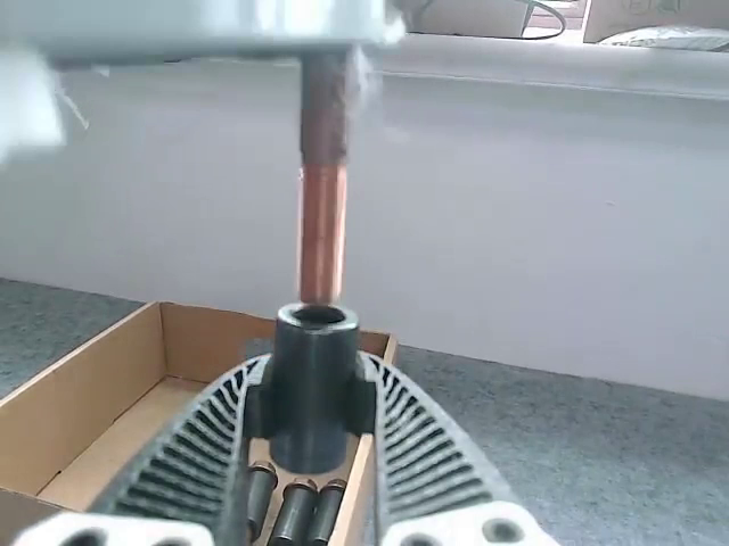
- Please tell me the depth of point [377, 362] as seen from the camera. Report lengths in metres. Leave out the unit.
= 0.12
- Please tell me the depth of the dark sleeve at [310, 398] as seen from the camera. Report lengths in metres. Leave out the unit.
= 0.11
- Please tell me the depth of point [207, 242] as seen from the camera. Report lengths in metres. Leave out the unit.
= 0.50
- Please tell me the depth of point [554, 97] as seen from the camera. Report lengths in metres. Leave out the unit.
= 0.39
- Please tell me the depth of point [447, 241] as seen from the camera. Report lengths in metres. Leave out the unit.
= 0.44
